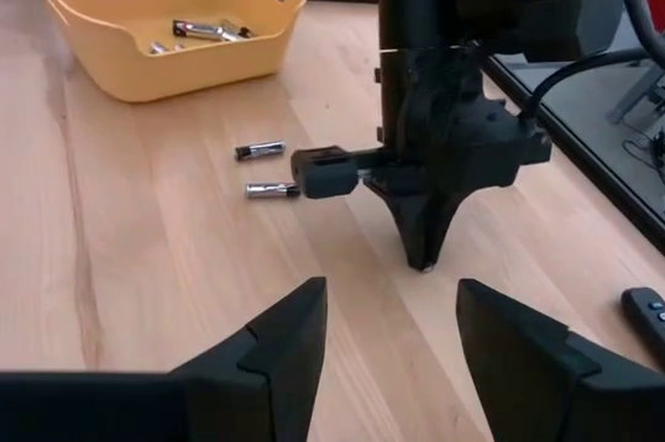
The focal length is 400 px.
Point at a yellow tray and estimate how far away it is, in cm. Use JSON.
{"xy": [111, 27], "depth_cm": 27.3}
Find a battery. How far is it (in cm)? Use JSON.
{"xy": [273, 147], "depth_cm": 34.2}
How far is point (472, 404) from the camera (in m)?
0.250
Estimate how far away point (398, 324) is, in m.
0.273
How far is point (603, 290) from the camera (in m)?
0.343
